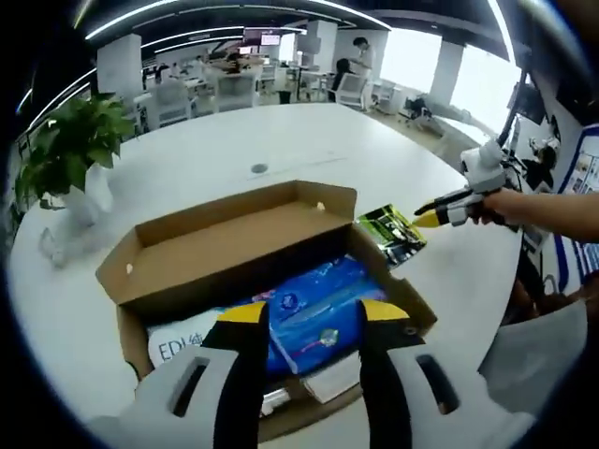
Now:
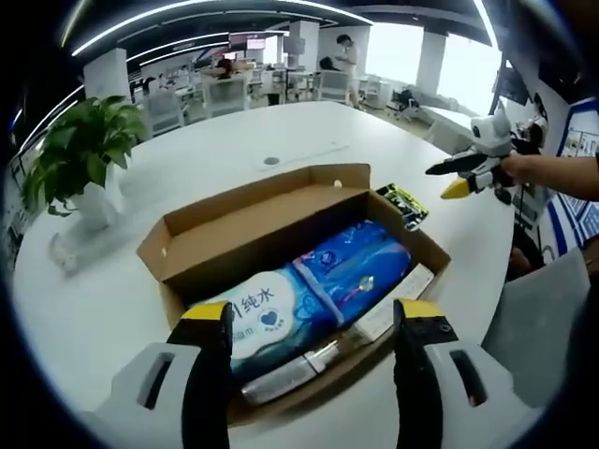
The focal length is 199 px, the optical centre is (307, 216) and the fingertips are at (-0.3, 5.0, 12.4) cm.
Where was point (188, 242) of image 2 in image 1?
[155, 259]
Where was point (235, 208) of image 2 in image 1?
[210, 222]
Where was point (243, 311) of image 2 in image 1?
[188, 348]
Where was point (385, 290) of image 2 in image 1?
[350, 346]
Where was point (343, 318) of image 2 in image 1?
[297, 369]
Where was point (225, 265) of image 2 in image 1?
[186, 293]
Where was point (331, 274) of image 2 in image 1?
[289, 322]
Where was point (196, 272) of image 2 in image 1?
[153, 299]
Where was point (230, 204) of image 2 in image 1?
[204, 218]
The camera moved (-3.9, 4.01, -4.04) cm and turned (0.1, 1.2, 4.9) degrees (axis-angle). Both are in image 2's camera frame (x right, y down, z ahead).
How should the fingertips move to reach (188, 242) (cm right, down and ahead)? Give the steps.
In image 1: (155, 259)
Lens distortion: too large to triangulate
Estimated depth ≈ 23.5 cm
Right of the camera ≈ -16.3 cm
Down from the camera ≈ 3.6 cm
From the fingertips = (right, down, depth) - fingertips = (-16.3, 3.6, 23.5) - (-0.3, 5.0, 12.4) = (-16.0, -1.4, 11.1) cm
Would the fingertips close on that exact spot? no
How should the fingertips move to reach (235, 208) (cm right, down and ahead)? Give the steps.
In image 1: (210, 222)
Lens distortion: too large to triangulate
Estimated depth ≈ 33.2 cm
Right of the camera ≈ -12.7 cm
Down from the camera ≈ -1.5 cm
From the fingertips = (right, down, depth) - fingertips = (-12.7, -1.5, 33.2) - (-0.3, 5.0, 12.4) = (-12.4, -6.5, 20.8) cm
Would the fingertips close on that exact spot? no
